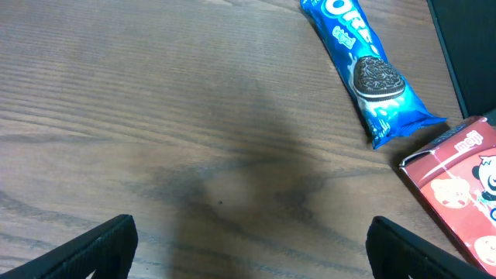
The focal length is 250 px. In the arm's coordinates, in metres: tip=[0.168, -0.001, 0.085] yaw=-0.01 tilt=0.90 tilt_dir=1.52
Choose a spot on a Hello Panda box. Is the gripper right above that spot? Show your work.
Hello Panda box: pixel (450, 169)
Going straight down, the gripper lands at: (239, 243)
Error right in the image: about 0.146 m
Error up in the image: about 0.048 m
Image right, in the arm's axes = (cos(yaw), sin(yaw)) = (cos(-0.01), sin(-0.01)) = (1.000, -0.010)
Image up, in the arm's axes = (-sin(yaw), cos(yaw)) = (0.010, 1.000)
Move = error right * image right + error up * image up = 0.146 * (1.000, -0.010) + 0.048 * (0.010, 1.000) = (0.146, 0.047) m
Target = tip + move = (0.168, -0.001) + (0.146, 0.047) = (0.314, 0.046) m
Distance to move = sqrt(0.146^2 + 0.047^2) = 0.153 m
Lined up (within 0.02 m)? 0.153 >= 0.02, so no
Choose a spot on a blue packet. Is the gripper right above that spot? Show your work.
Blue packet: pixel (395, 112)
Going straight down, the gripper lands at: (239, 243)
Error right in the image: about 0.119 m
Error up in the image: about 0.095 m
Image right, in the arm's axes = (cos(yaw), sin(yaw)) = (cos(-0.01), sin(-0.01)) = (1.000, -0.010)
Image up, in the arm's axes = (-sin(yaw), cos(yaw)) = (0.010, 1.000)
Move = error right * image right + error up * image up = 0.119 * (1.000, -0.010) + 0.095 * (0.010, 1.000) = (0.120, 0.094) m
Target = tip + move = (0.168, -0.001) + (0.120, 0.094) = (0.288, 0.093) m
Distance to move = sqrt(0.120^2 + 0.094^2) = 0.152 m
Lined up (within 0.02 m)? 0.152 >= 0.02, so no
